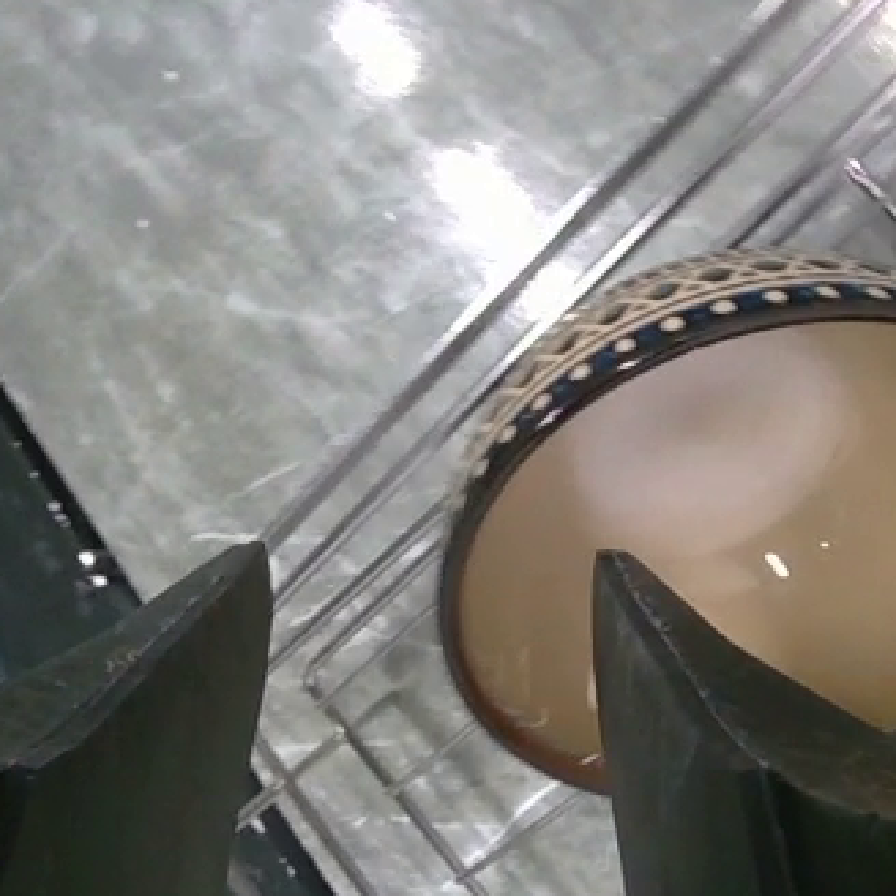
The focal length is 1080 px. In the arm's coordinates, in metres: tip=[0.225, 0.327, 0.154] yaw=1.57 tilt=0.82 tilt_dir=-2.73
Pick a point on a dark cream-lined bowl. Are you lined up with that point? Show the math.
Dark cream-lined bowl: pixel (785, 501)
Going straight down, the gripper lands at: (550, 505)
Gap right in the image ≈ 0.038 m
Gap up in the image ≈ -0.002 m
Image right, in the arm's axes = (cos(yaw), sin(yaw)) = (cos(1.57), sin(1.57)) = (0.001, 1.000)
Image up, in the arm's axes = (-sin(yaw), cos(yaw)) = (-1.000, 0.001)
Move = gap right · image right + gap up · image up = 0.038 · (0.001, 1.000) + (-0.002) · (-1.000, 0.001) = (0.002, 0.038) m
Target = tip + move = (0.225, 0.327) + (0.002, 0.038) = (0.227, 0.365) m
Distance to move = √(0.002² + 0.038²) = 0.038 m
Lined up (within 0.02 m)? 0.038 ≥ 0.02, so no
